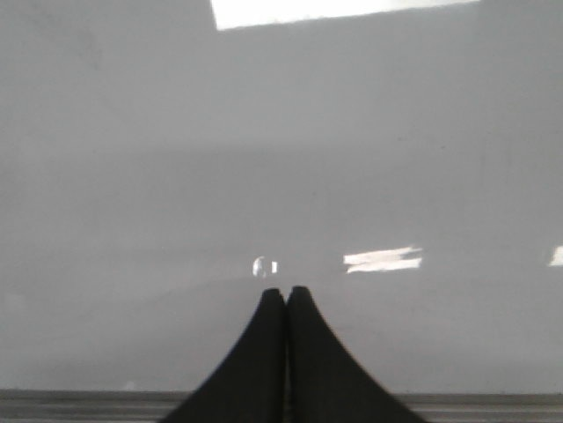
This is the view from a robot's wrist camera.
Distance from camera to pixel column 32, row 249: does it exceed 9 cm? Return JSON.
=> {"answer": true}
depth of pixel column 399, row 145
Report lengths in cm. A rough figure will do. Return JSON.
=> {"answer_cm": 15}
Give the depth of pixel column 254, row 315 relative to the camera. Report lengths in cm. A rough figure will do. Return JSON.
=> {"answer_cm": 10}
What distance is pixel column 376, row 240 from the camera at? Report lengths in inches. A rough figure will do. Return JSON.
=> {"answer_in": 6}
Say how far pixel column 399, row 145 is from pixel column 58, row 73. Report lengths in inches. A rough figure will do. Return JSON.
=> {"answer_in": 5}
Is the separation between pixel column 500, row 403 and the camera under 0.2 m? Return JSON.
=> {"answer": true}
